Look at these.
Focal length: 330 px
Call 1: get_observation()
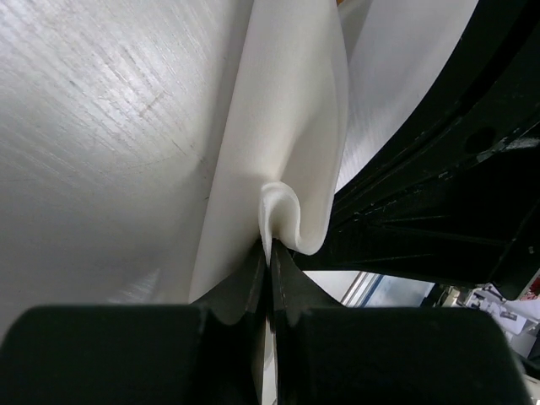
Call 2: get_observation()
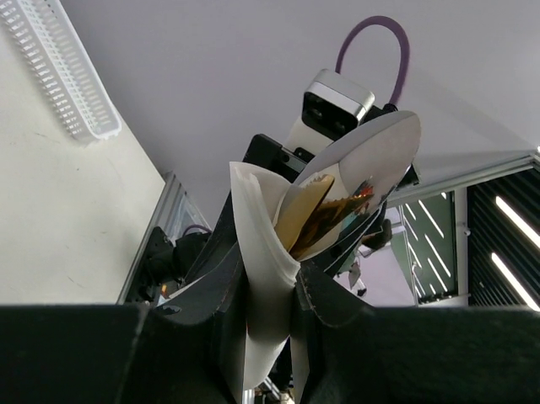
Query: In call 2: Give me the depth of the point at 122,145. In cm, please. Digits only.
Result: 68.7
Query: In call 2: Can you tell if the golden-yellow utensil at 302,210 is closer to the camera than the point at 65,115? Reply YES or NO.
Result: YES
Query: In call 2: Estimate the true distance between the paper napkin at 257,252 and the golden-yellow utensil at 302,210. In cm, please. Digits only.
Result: 2.5
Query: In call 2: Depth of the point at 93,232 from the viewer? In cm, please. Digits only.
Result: 53.0
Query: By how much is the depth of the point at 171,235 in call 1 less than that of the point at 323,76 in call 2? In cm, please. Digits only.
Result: 9.4
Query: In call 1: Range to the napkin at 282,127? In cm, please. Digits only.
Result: 13.0
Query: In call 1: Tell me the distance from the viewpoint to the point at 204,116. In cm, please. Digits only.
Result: 11.5
